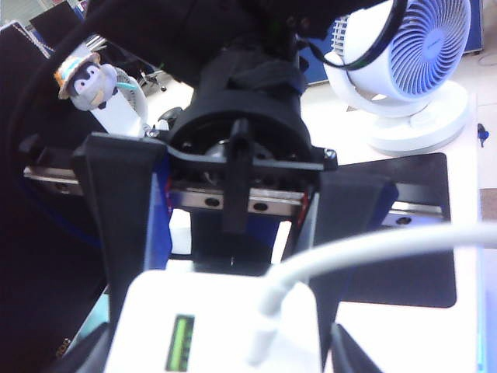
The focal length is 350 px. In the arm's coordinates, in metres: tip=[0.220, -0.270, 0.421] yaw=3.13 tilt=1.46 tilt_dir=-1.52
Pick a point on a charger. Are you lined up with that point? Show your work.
Charger: pixel (210, 327)
Where the gripper would land, going straight down: (220, 328)
Offset right in the image: about 0.008 m, ignoring height (the point only appears left of the landing spot because of the viewpoint)
Offset up in the image: about -0.011 m
Image right, in the arm's axes = (cos(yaw), sin(yaw)) = (cos(3.13), sin(3.13)) = (-1.000, 0.012)
Image up, in the arm's axes = (-sin(yaw), cos(yaw)) = (-0.012, -1.000)
Move = offset right * image right + offset up * image up = 0.008 * (-1.000, 0.012) + (-0.011) * (-0.012, -1.000) = (-0.008, 0.011) m
Target = tip + move = (0.220, -0.270) + (-0.008, 0.011) = (0.212, -0.259) m
Length of the move = sqrt((-0.008)^2 + 0.011^2) = 0.014 m
Lined up (within 0.02 m)? 0.014 < 0.02, so yes
